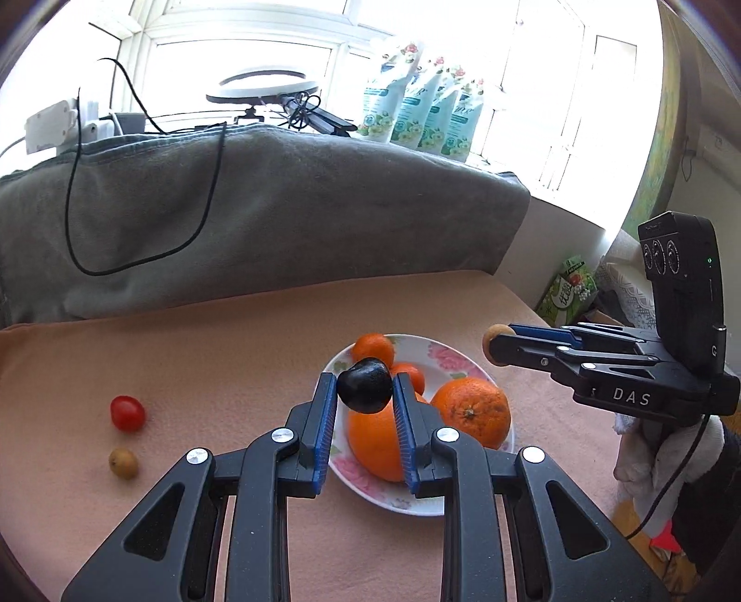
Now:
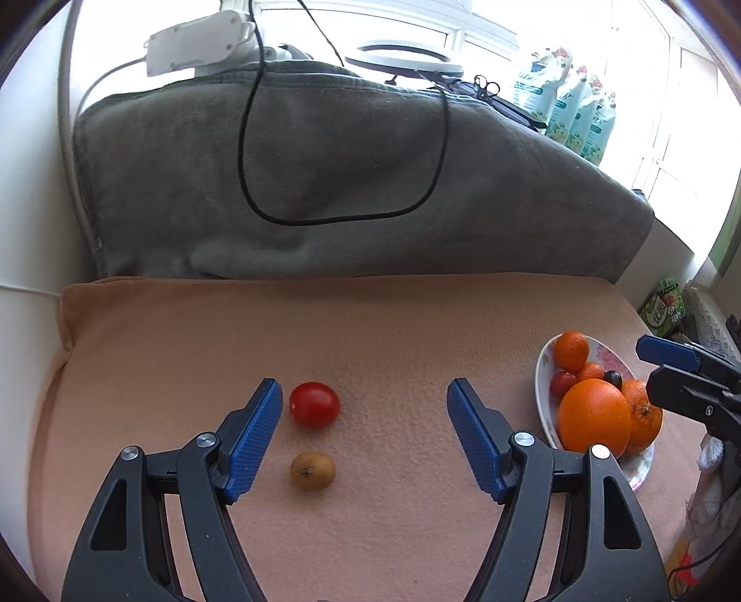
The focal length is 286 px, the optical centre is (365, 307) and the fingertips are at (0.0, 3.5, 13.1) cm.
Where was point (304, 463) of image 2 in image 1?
[113, 456]
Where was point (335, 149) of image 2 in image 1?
[127, 208]
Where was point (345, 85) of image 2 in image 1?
[127, 154]
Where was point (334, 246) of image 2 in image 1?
[147, 283]
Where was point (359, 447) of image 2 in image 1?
[160, 448]
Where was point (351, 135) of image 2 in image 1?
[137, 193]
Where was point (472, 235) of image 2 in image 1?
[261, 254]
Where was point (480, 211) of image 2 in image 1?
[263, 231]
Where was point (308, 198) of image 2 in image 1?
[123, 248]
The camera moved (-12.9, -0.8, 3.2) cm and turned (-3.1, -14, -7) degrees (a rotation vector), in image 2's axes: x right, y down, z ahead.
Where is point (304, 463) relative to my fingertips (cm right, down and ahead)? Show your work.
Match in image 1: (113, 456)
Lens distortion: too large to triangulate
Estimated depth ≈ 14.5 cm
Right of the camera ≈ -3.5 cm
Down from the camera ≈ 9.0 cm
From the fingertips = (right, down, depth) - fingertips = (-3.5, 9.0, 14.5) - (0.0, 3.5, 13.1) = (-3.5, 5.5, 1.4) cm
Would closing now pinch that exact spot? no
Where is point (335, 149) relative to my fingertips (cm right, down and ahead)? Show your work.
Match in image 1: (127, 208)
Lens distortion: too large to triangulate
Estimated depth ≈ 18.8 cm
Right of the camera ≈ -2.2 cm
Down from the camera ≈ -11.7 cm
From the fingertips = (right, down, depth) - fingertips = (-2.2, -11.7, 18.8) - (0.0, 3.5, 13.1) = (-2.2, -15.2, 5.7) cm
Would closing now pinch that exact spot? no
